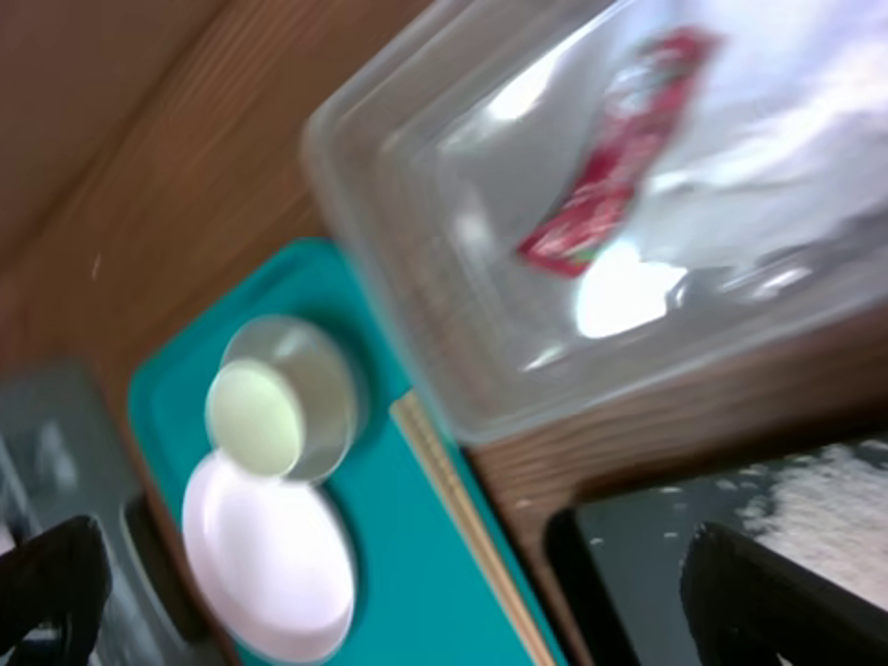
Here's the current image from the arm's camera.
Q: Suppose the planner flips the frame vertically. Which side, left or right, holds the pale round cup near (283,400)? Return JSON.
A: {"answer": "left"}
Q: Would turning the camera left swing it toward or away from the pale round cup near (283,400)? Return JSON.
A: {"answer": "toward"}
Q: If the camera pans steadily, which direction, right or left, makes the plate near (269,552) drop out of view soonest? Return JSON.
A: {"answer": "right"}
